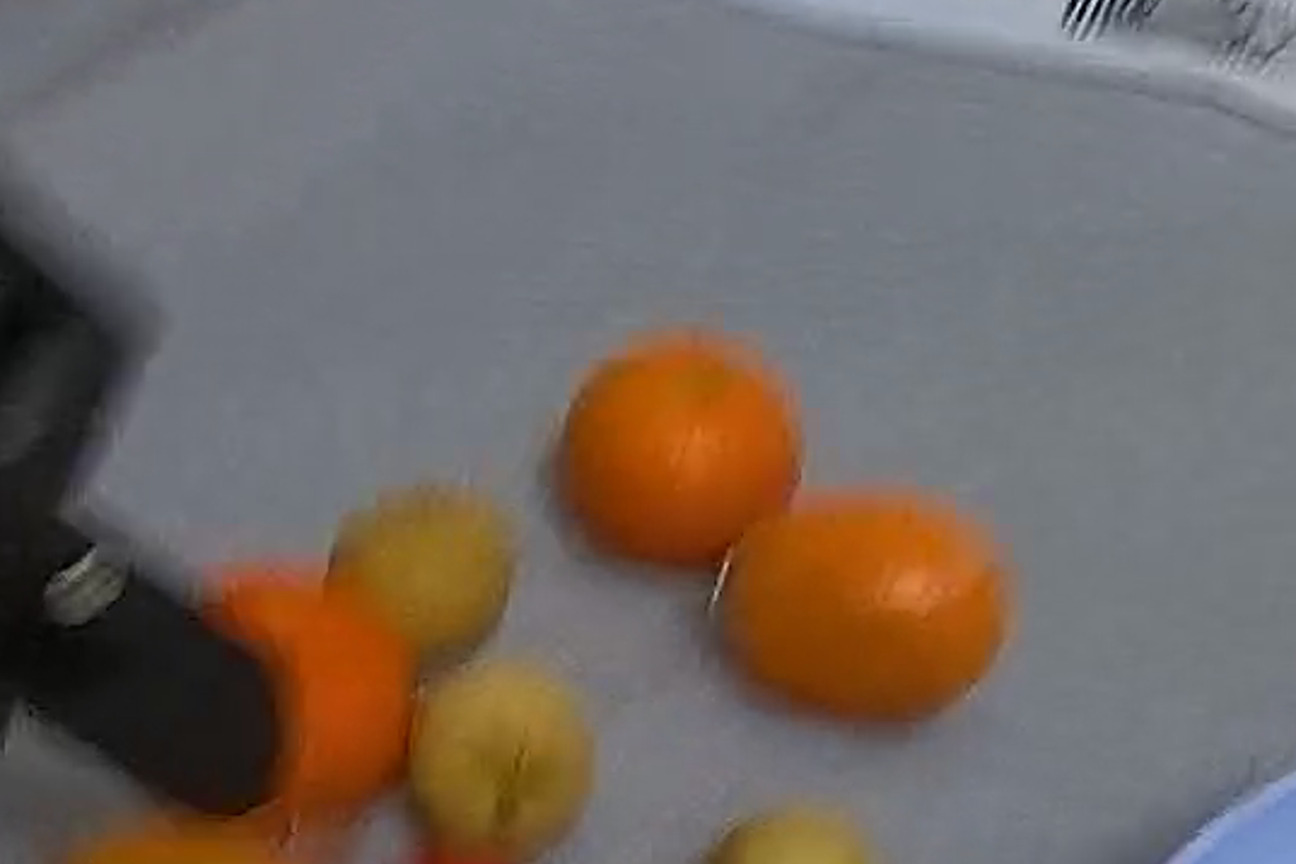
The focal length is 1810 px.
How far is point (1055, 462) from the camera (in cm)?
32.7
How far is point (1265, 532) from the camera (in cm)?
31.4
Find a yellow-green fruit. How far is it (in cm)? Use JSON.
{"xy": [430, 553], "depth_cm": 27.7}
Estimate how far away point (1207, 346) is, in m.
0.352
